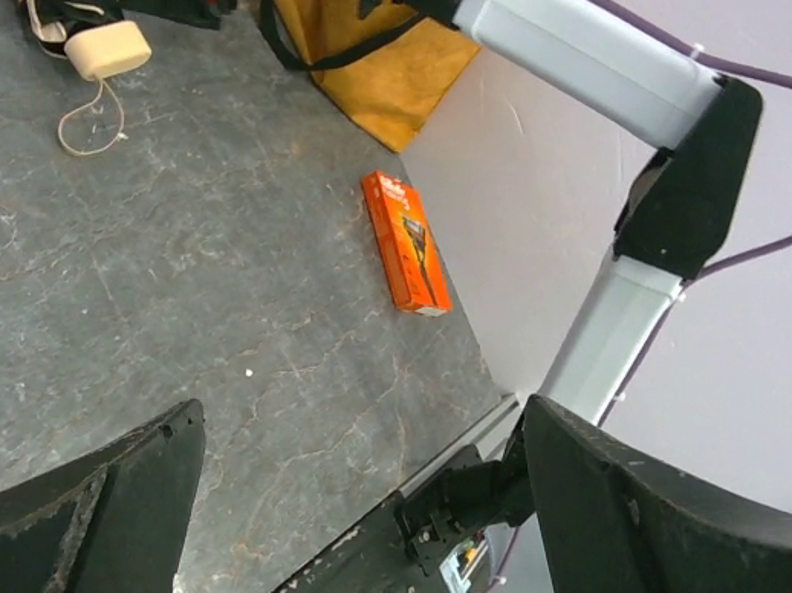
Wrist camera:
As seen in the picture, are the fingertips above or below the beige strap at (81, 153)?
below
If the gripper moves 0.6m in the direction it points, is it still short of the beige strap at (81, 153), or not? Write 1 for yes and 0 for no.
0
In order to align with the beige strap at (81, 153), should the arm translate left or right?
left
